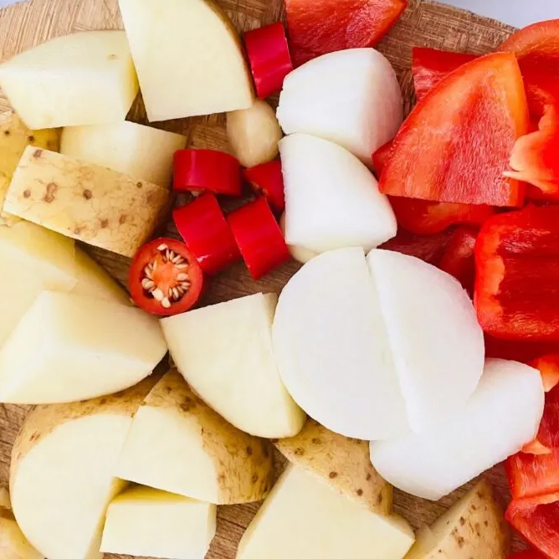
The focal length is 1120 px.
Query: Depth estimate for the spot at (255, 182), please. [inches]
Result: 12.1 inches
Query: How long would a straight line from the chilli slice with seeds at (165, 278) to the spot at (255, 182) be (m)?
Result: 0.036 meters
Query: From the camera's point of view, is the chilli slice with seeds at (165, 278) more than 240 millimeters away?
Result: Yep
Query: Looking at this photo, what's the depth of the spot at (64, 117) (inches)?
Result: 11.8 inches
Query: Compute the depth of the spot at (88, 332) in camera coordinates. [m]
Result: 0.295 meters
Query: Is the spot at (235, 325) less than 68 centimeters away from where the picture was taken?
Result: Yep
